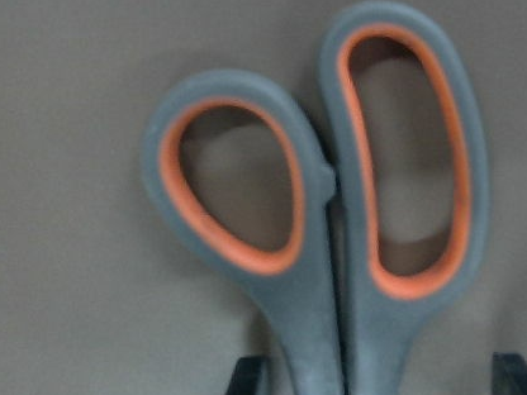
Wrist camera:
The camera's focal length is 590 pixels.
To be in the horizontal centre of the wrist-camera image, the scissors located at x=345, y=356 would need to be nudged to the left.
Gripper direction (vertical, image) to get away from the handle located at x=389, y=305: down.
